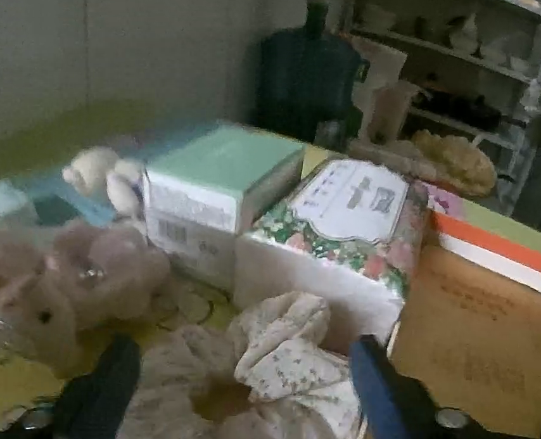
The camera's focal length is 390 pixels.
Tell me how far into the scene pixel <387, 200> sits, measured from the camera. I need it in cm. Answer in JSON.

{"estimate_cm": 22.2}

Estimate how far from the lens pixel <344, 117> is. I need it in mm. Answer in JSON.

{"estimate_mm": 1012}

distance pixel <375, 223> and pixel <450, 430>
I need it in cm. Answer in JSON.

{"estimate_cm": 13.6}

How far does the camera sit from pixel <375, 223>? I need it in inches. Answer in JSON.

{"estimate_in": 7.7}

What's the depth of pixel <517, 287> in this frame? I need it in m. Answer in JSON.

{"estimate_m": 0.256}

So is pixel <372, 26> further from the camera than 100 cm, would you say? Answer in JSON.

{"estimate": true}

